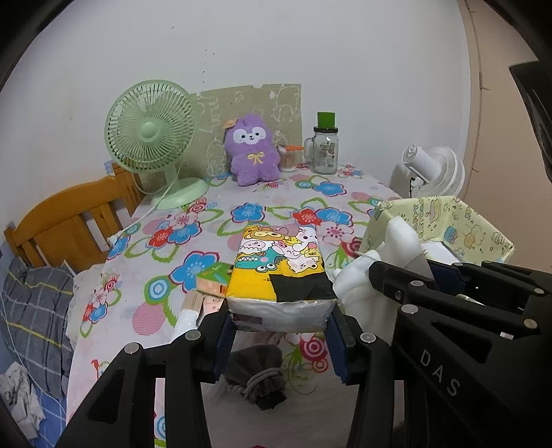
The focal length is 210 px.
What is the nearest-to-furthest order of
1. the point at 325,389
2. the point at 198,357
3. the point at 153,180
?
1. the point at 198,357
2. the point at 325,389
3. the point at 153,180

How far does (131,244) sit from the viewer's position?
0.374 metres

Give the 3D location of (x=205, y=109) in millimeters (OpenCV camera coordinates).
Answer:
(-220, -399, 526)

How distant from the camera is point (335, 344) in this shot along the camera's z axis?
0.264 ft

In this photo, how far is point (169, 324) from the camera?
232 millimetres

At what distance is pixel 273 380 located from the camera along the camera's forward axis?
0.498 ft

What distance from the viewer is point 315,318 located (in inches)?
3.68

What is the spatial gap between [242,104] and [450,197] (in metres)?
0.601

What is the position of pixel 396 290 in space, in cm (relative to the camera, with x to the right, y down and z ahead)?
(6.2, 2.6, 9.6)

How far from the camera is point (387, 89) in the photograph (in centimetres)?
59.5

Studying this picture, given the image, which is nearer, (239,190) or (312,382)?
(312,382)

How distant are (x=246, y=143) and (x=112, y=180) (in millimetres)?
449

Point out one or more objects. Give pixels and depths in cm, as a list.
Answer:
- white roll [186,318]: 22.0 cm
- yellow cartoon-printed tissue pack [279,272]: 10.6 cm
- flowered tablecloth [276,206]: 45.6 cm
- dark drawstring pouch [257,372]: 15.8 cm
- small green-orange carton [212,279]: 24.6 cm

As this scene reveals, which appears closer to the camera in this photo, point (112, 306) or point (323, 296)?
point (323, 296)

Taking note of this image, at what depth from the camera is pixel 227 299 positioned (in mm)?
89

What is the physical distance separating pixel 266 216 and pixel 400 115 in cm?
76.1

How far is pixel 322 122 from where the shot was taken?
0.521 meters

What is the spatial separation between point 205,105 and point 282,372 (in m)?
0.674
